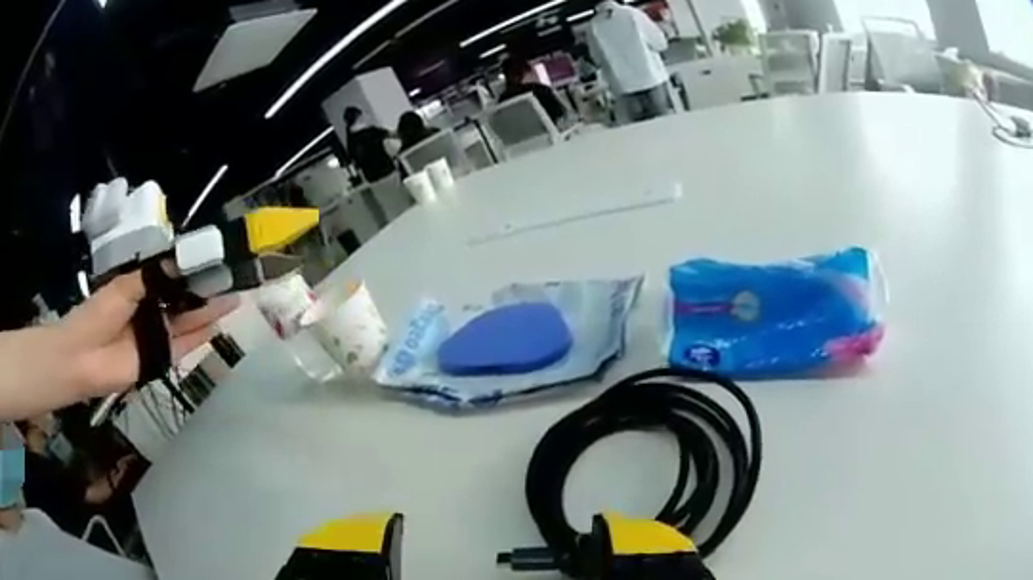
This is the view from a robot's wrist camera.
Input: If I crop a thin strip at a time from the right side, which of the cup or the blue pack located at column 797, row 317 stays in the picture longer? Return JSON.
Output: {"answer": "the cup"}
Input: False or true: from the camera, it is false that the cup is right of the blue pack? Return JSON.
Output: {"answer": "true"}
